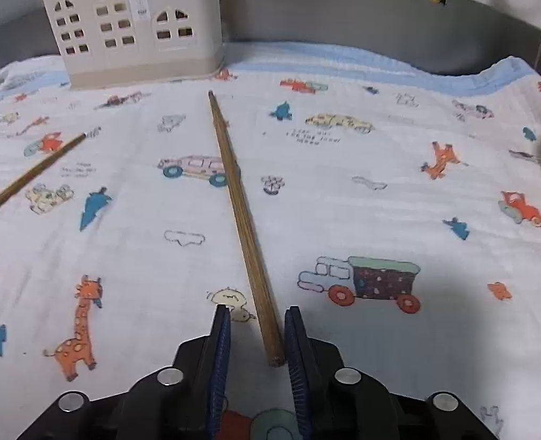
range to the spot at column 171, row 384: 2.8 inches
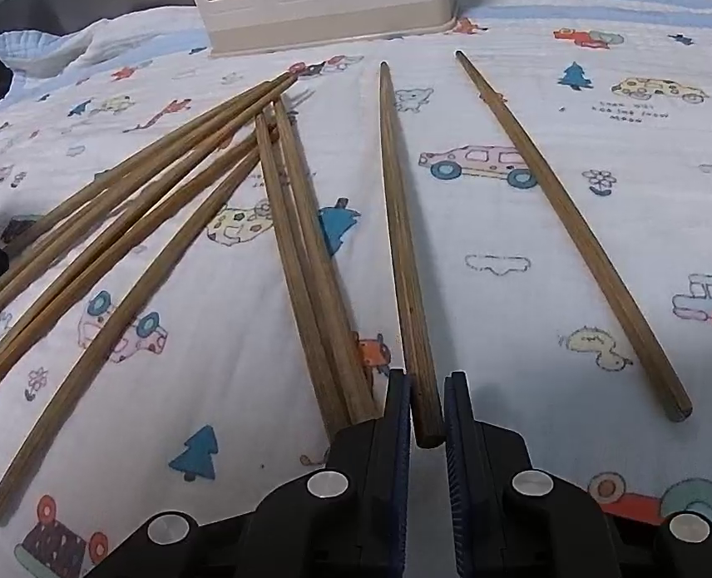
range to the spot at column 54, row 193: 11.1 inches
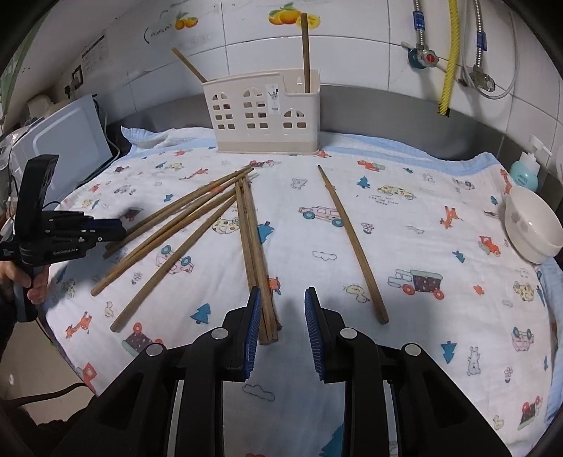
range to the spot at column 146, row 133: 17.5 inches
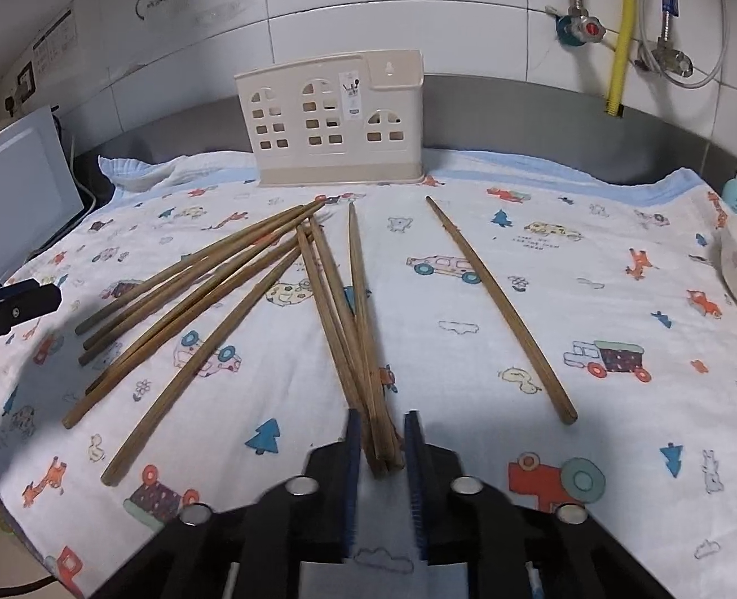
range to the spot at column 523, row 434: 5.3 inches
